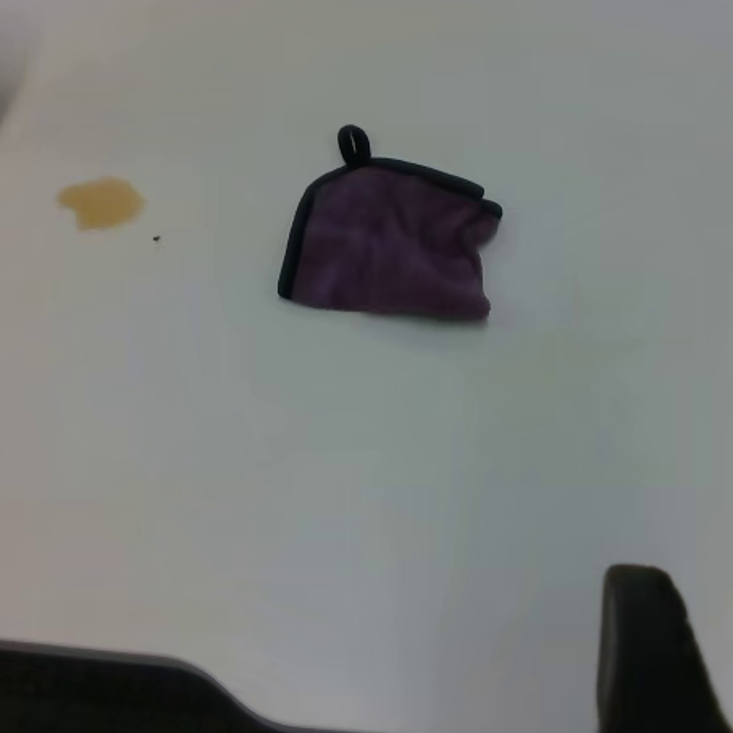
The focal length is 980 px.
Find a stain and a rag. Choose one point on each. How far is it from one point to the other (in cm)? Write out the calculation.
Stain: pixel (100, 205), depth ≈ 59.0 cm
Rag: pixel (389, 260), depth ≈ 56.6 cm
Offset across the image ≈ 17.7 cm
Depth offset = 59.0 - 56.6 = 2.4 cm
Distance = √(offset across the image² + depth offset²) = √(17.7² + 2.4²) = 17.9 cm
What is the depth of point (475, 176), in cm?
61.9
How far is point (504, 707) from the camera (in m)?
0.45
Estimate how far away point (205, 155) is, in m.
0.61
